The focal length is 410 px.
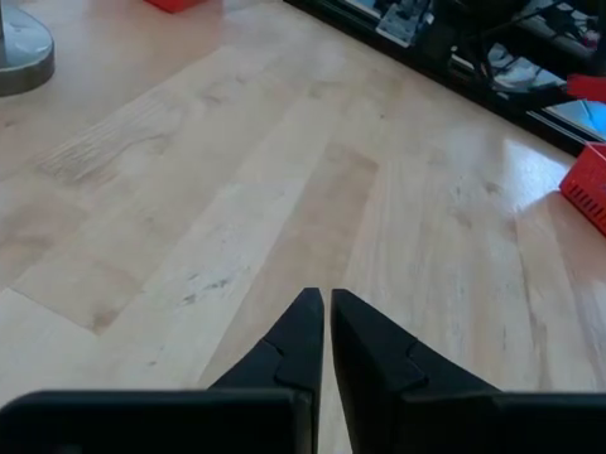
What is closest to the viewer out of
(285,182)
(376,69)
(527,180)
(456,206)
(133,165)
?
(133,165)

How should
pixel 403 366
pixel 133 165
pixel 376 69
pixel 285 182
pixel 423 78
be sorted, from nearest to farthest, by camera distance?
pixel 403 366 → pixel 133 165 → pixel 285 182 → pixel 376 69 → pixel 423 78

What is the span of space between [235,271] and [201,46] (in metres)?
0.27

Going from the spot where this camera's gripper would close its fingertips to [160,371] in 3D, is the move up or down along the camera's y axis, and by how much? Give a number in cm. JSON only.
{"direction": "down", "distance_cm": 4.2}

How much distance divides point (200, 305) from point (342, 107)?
0.918 ft

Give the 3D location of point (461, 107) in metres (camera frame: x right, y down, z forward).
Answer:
(0.207, -0.156, 0.544)

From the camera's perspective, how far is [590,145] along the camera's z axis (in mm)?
446

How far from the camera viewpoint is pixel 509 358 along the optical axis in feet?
0.86

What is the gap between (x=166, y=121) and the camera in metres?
0.29

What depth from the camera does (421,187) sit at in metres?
0.37

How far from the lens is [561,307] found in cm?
32.2

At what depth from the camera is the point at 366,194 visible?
0.32 m

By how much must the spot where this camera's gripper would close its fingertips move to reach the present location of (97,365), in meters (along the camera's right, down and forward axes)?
(-0.091, 0.037, 0.056)

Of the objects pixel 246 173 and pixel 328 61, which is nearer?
pixel 246 173

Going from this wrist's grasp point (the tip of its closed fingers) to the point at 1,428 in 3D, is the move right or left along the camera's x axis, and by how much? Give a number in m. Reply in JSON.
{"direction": "left", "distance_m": 0.033}

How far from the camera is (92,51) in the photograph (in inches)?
12.50

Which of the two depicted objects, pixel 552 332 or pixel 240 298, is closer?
pixel 240 298

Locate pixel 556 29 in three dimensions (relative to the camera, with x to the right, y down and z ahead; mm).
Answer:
(511, -400, 843)

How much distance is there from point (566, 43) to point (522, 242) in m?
0.68

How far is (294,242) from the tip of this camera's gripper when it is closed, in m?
0.15

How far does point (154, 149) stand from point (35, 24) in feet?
0.42

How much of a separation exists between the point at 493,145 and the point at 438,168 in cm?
13.6

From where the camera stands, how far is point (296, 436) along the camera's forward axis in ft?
0.12

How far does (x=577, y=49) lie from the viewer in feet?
2.70

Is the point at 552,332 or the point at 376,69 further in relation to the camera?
the point at 376,69

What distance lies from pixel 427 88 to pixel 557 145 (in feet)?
0.69

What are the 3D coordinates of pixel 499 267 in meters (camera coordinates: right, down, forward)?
(0.154, 0.032, 0.326)
